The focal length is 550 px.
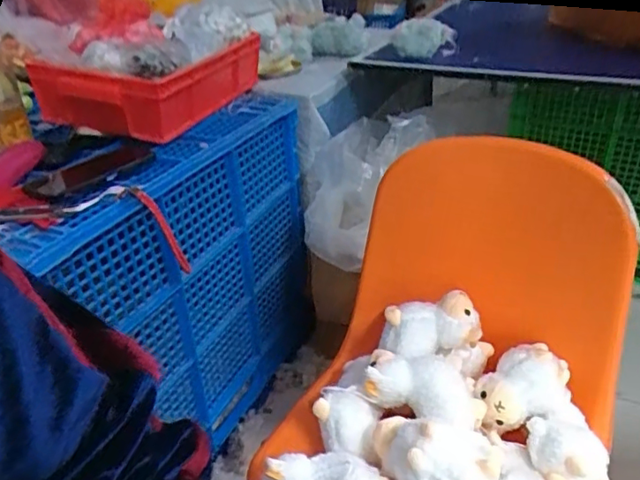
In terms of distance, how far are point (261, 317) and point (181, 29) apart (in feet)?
1.656

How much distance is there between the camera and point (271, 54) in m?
1.118

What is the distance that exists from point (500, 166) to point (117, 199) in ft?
1.463

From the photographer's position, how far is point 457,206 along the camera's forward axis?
70.2 centimetres

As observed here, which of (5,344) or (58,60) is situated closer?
(5,344)

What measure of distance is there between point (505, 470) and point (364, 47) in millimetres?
756

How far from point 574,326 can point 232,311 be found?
0.520 metres

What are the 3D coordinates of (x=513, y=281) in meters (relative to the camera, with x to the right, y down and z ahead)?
(0.264, 0.056, 0.756)

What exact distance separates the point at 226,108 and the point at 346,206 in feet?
0.835

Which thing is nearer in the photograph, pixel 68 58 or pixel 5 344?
pixel 5 344

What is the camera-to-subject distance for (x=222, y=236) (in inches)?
34.00

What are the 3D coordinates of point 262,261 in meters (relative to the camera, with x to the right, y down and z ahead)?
(-0.100, 0.038, 0.960)

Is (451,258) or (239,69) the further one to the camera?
(239,69)

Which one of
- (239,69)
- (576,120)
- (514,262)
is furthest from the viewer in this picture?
(576,120)

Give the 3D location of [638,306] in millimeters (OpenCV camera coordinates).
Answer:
(730, 153, 1269)

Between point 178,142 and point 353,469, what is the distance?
52.4 centimetres

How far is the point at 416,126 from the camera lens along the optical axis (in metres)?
1.022

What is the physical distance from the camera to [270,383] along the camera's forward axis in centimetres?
108.4

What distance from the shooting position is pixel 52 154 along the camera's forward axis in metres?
0.781

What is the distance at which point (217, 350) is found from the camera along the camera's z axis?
914 mm

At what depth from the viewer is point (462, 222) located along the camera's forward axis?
72.9 cm

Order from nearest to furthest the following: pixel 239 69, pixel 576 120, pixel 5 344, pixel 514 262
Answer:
pixel 5 344, pixel 514 262, pixel 239 69, pixel 576 120

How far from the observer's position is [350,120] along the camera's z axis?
96.1 centimetres
